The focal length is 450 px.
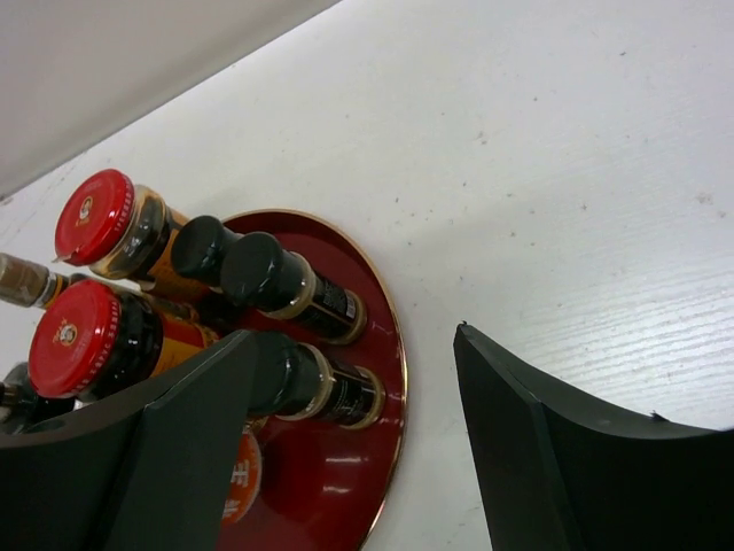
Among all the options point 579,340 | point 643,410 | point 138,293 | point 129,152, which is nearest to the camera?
point 643,410

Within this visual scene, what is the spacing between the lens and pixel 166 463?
85 mm

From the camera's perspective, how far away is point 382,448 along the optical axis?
0.279 m

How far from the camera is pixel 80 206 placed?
285 mm

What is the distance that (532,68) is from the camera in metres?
0.332

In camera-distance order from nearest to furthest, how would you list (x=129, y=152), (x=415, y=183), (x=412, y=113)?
1. (x=415, y=183)
2. (x=412, y=113)
3. (x=129, y=152)

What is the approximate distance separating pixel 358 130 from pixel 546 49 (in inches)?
6.24

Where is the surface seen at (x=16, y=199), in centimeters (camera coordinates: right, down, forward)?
(-54.0, -12.3, 68.2)

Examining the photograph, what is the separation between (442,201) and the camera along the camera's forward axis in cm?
32.7

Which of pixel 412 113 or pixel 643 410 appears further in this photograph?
pixel 412 113

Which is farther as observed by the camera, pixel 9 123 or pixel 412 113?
pixel 9 123

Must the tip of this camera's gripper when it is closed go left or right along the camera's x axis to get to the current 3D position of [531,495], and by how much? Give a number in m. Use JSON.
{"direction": "right", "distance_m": 0.034}

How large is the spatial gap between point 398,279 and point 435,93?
0.162m

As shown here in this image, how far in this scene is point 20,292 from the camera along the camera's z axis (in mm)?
277

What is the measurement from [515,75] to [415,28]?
0.397 ft

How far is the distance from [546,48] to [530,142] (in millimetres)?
82

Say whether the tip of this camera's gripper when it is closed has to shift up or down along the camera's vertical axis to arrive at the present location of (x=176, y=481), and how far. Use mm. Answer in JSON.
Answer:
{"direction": "down", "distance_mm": 21}

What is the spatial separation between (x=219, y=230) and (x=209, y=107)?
0.319 metres

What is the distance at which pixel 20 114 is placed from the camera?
1.995 ft

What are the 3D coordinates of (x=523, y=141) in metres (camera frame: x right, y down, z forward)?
(0.108, -0.096, 0.314)

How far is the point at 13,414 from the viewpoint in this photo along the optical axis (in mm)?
275

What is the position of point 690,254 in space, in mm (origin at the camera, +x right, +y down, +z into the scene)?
(175, -14, 242)

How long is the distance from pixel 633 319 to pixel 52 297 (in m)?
0.356

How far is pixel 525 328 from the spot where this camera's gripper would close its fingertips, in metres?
0.155

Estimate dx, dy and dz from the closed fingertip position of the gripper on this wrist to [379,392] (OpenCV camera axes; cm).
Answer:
(1.1, 5.1, 13.5)

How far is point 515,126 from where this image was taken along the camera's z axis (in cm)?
32.1
